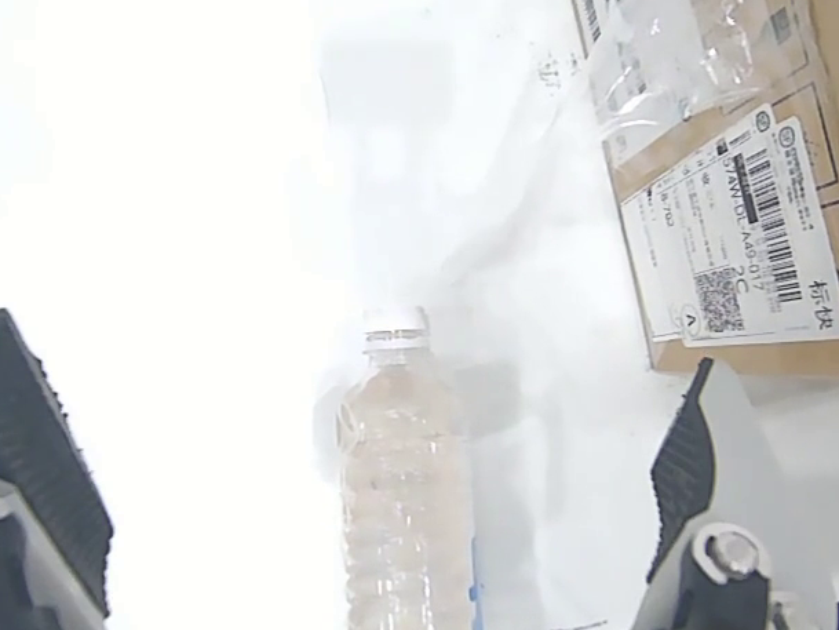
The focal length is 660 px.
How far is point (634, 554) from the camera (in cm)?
35.1
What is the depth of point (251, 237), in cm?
34.5
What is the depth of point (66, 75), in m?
0.341
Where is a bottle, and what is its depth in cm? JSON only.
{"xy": [409, 538], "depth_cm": 31.2}
